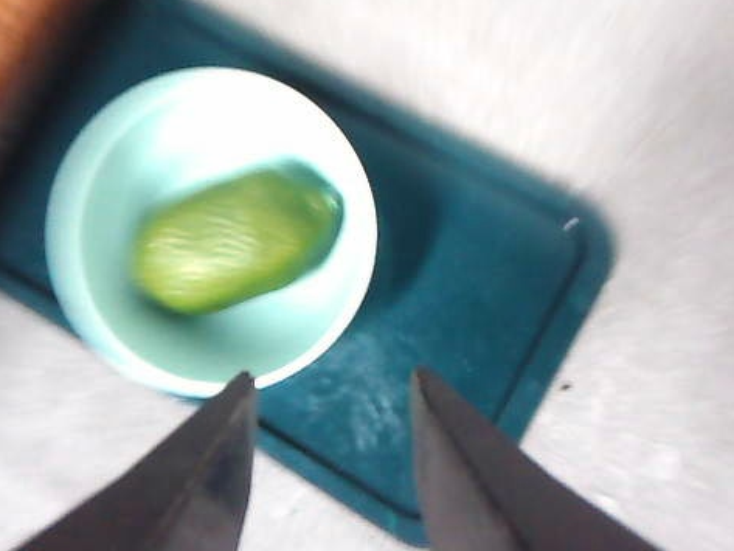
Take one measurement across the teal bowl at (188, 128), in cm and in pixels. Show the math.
Real size ≈ 12.3 cm
Opposite edges: (94, 349), (327, 116)
Apparent size = sqrt((327 - 94)^2 + (349 - 116)^2) = 330 px
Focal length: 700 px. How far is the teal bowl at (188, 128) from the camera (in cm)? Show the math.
Depth = focal length * real size / apparent size = 700 * 12.3 / 330 = 26.1 cm
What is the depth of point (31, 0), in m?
0.295
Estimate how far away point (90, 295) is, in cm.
26.8
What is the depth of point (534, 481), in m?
0.084
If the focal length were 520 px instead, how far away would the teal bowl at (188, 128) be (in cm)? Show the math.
Depth = focal length * real size / apparent size = 520 * 12.3 / 330 = 19.4 cm
